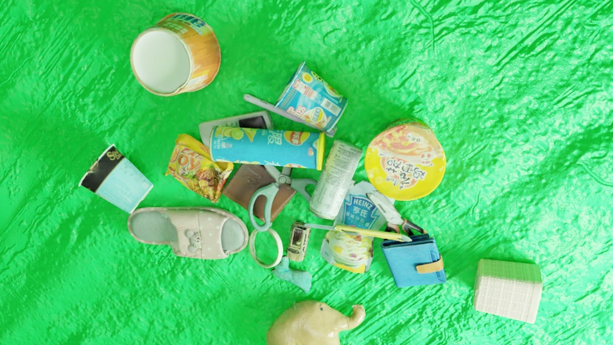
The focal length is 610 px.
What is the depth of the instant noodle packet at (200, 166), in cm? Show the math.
Endpoints: (172, 151), (224, 184)
True size ≈ 12.4 cm
Apparent size = √((224 - 172)² + (184 - 151)²) = 62 px
Distance = focal length · true size / apparent size = 610 · 12.4 / 62 = 122.0 cm
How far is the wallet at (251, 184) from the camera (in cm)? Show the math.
Endpoints: (234, 174), (282, 209)
True size ≈ 12.1 cm
Apparent size = √((282 - 234)² + (209 - 174)²) = 59 px
Distance = focal length · true size / apparent size = 610 · 12.1 / 59 = 125.1 cm
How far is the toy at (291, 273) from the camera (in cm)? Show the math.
Endpoints: (276, 265), (309, 290)
True size ≈ 8.7 cm
Apparent size = √((309 - 276)² + (290 - 265)²) = 41 px
Distance = focal length · true size / apparent size = 610 · 8.7 / 41 = 129.4 cm
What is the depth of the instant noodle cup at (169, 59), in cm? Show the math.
Endpoints: (129, 55), (221, 55)
True size ≈ 16.8 cm
Apparent size = 221 - 129 = 92 px
Distance = focal length · true size / apparent size = 610 · 16.8 / 92 = 111.4 cm
